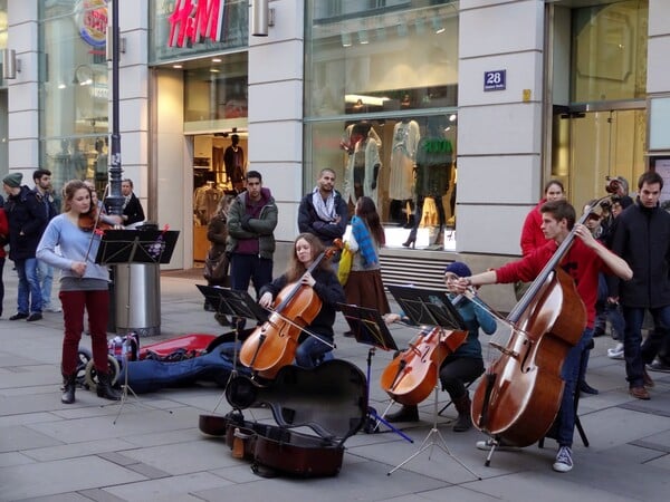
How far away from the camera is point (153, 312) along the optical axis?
11352mm

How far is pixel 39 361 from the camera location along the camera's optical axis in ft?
31.9

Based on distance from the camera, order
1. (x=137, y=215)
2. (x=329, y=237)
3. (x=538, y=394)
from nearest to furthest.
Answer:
(x=538, y=394) → (x=329, y=237) → (x=137, y=215)

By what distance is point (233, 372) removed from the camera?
7.29 m

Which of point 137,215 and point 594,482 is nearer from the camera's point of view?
point 594,482

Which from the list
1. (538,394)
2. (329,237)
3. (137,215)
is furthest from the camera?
(137,215)

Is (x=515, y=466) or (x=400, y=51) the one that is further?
(x=400, y=51)

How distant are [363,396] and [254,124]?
33.9 feet

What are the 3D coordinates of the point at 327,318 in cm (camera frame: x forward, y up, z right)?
(754, -53, -6)

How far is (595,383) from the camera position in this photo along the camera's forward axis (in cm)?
877

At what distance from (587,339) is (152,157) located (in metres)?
13.3

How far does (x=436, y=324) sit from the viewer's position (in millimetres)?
6121

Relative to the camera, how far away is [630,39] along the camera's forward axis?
1188 centimetres

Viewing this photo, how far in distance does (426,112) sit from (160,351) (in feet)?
21.0

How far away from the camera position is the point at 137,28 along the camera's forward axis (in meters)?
18.2

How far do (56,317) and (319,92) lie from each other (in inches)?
218

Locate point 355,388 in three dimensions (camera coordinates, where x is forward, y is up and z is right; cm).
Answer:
(645, -93, 14)

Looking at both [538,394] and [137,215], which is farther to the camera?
[137,215]

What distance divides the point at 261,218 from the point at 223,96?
24.4ft

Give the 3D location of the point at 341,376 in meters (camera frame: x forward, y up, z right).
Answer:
(6.54, -0.86, 0.04)

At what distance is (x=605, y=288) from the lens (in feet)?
30.1

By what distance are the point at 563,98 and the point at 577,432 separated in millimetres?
6439

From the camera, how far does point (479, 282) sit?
6.31m
